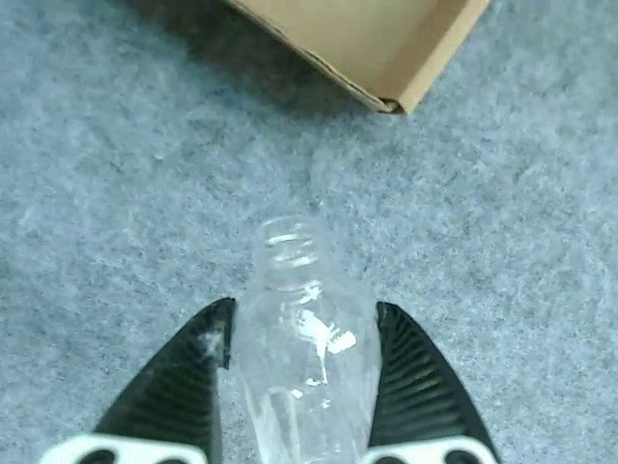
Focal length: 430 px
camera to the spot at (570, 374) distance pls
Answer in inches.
8.3 inches
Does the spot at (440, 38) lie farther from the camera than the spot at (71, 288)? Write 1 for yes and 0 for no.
0
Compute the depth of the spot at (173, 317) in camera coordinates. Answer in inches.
7.5 inches
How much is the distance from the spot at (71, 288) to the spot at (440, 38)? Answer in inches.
6.8 inches
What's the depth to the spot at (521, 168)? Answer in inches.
7.3 inches
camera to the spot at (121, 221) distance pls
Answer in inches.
7.1 inches
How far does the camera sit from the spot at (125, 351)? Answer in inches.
7.6 inches
